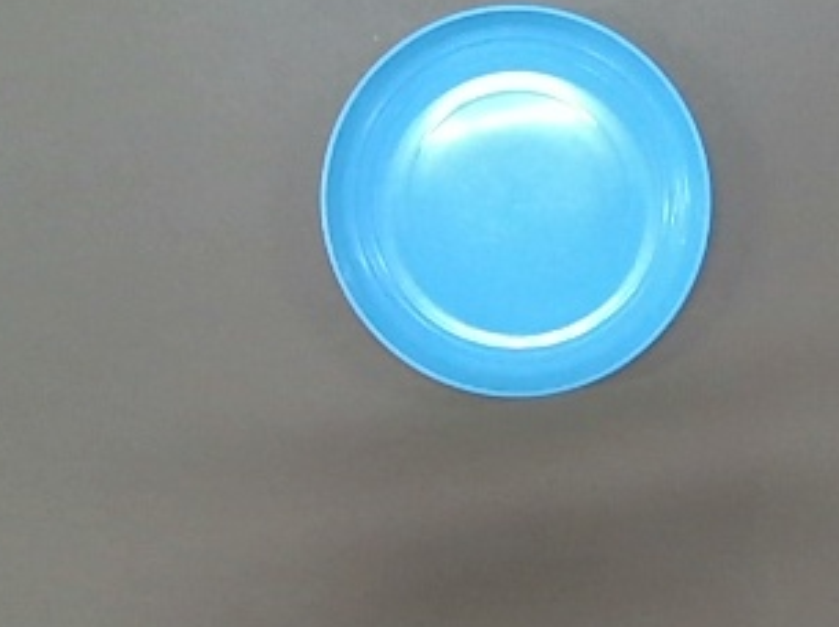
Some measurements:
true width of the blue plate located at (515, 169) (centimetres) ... 20
